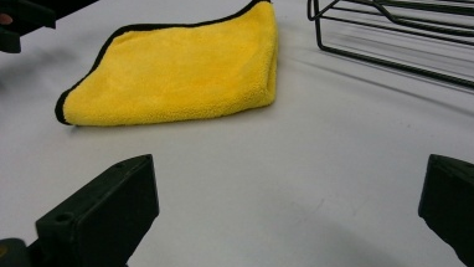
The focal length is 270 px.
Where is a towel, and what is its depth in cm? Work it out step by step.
Position in the image: (176, 72)
Endpoints: (61, 96), (276, 48)
Size in the image = √((276 − 61)² + (96 − 48)²) = 220 px
Actual size ≈ 21.0 cm
Depth = focal length × actual size ÷ size in the image = 270 × 21.0 ÷ 220 = 25.8 cm
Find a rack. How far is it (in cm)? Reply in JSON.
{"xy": [453, 25], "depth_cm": 24.5}
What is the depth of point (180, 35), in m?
0.298
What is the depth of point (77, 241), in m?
0.055
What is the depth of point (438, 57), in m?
0.220
